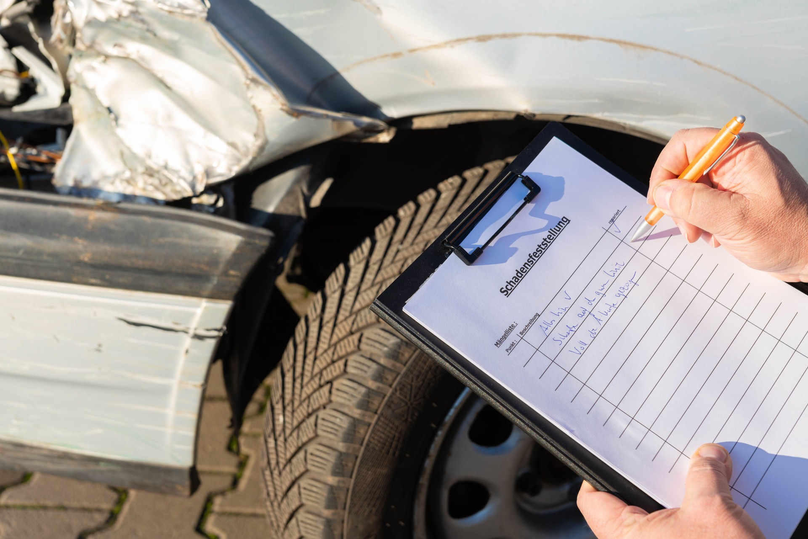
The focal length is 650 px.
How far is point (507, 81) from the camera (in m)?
0.662
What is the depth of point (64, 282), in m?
0.723
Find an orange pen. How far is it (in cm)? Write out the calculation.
Pixel: (700, 166)
Endpoints: (633, 241), (744, 116)
Apparent size = sqrt((744 - 633)^2 + (241 - 116)^2) = 167 px
Real size ≈ 14.2 cm
Distance from the camera = focal length * real size / apparent size = 650 * 14.2 / 167 = 55.3 cm
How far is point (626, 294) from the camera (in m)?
0.560
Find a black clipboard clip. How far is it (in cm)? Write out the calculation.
Pixel: (490, 216)
Endpoints: (447, 254), (529, 178)
Apparent size = sqrt((529 - 447)^2 + (254 - 178)^2) = 112 px
Real size ≈ 9.5 cm
Distance from the camera = focal length * real size / apparent size = 650 * 9.5 / 112 = 55.1 cm
